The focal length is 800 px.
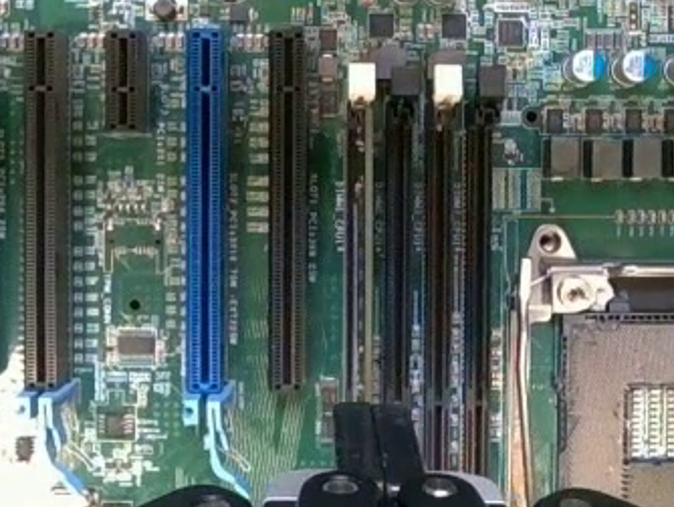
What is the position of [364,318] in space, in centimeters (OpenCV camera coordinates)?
(0.7, 1.6, 20.7)

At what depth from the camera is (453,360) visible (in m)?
0.208

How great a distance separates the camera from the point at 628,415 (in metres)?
0.211

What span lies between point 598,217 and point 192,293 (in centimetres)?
10.6

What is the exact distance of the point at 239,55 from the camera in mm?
201

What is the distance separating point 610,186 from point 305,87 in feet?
0.272

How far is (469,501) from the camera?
0.364 feet

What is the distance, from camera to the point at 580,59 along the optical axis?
0.643 ft

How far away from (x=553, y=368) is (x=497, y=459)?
2.8 cm

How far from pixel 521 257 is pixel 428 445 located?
54 mm

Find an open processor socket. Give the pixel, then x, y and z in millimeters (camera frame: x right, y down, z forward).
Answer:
(656,398), at (83, 37, 211)

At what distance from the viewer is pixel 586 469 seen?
0.696 feet

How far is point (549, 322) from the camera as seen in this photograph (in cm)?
20.9

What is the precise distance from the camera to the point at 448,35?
0.662 feet

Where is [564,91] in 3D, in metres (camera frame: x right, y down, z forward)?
(0.059, -0.042, 0.204)
